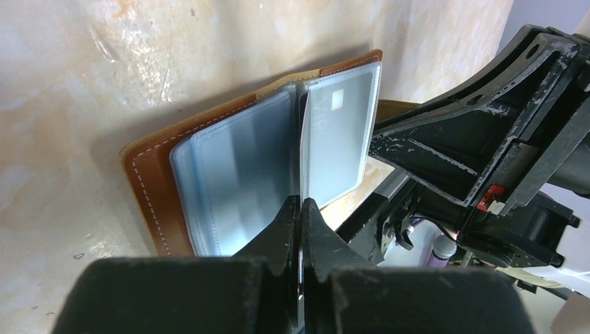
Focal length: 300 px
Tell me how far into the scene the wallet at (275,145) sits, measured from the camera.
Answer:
0.144 m.
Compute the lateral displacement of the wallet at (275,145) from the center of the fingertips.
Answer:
Left 0.012 m.
